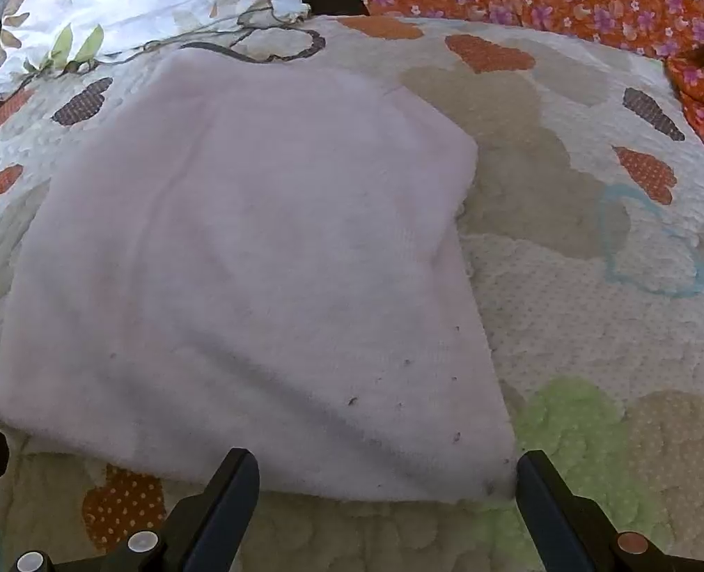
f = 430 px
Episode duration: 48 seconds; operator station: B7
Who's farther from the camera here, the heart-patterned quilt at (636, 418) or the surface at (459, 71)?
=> the surface at (459, 71)
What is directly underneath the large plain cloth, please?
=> A patterned quilt
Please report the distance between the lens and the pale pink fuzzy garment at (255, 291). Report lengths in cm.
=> ~14.4 cm
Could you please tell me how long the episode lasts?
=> 48 seconds
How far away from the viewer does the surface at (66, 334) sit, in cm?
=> ~13.4 cm
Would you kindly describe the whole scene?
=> A pale pink, fuzzy cloth lies on a quilt decorated with hearts and other shapes in orange, brown, green and beige. Two dark gripper fingers reach in from the bottom edge, and floral fabrics are visible in the top corners. The cloth has a few small dark specks near its lower right side.
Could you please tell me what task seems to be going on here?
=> The gripper seems to be handling or folding a piece of cloth on a bed.
